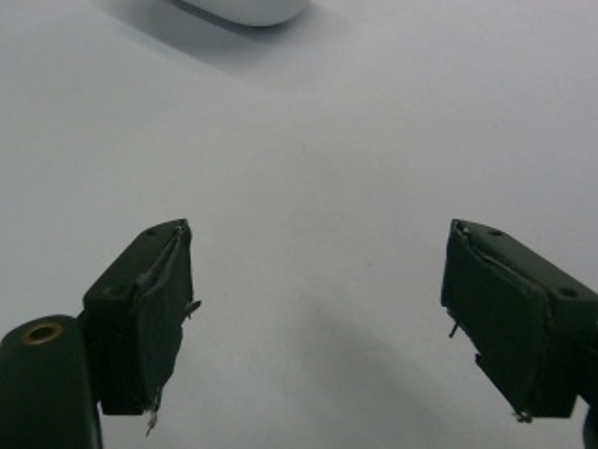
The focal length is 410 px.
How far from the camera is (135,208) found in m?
0.17

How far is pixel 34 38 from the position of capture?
0.787 feet

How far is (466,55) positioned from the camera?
23.5 cm

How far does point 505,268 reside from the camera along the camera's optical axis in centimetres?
7.9

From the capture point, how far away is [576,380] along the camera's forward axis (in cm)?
7.1

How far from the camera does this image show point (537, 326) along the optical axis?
7.1 centimetres

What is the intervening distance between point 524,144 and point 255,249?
13.8 centimetres

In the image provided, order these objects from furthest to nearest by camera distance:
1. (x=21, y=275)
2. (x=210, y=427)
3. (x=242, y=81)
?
(x=242, y=81) → (x=21, y=275) → (x=210, y=427)

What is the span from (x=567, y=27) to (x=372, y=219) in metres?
0.20

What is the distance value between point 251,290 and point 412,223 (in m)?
0.07

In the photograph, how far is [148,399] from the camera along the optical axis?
7.0cm

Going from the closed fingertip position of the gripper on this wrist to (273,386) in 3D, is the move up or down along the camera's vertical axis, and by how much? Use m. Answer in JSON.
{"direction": "down", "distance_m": 0.047}

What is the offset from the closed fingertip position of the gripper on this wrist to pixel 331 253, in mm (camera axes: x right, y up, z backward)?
(8, -5, -49)

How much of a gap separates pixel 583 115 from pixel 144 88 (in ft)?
0.74

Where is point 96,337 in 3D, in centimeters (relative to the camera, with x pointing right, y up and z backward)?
(-3.4, -1.9, -6.7)

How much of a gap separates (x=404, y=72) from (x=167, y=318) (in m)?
0.20

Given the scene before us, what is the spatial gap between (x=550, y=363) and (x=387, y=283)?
0.09 meters

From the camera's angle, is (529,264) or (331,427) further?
(331,427)

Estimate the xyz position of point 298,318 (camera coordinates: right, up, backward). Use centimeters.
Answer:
(0.0, -3.4, -14.6)

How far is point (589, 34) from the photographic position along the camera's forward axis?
0.25 meters

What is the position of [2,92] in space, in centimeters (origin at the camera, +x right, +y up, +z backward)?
(-16.0, 7.1, -21.2)

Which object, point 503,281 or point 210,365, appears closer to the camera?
point 503,281

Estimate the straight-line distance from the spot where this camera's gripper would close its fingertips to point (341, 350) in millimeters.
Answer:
47

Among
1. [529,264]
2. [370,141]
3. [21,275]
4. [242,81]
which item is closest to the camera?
[529,264]

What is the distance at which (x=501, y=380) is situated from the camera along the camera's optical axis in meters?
0.08

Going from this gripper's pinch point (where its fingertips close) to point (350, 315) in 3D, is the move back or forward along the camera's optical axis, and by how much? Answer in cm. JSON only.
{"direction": "forward", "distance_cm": 3.5}

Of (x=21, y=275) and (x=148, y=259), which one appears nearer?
(x=148, y=259)
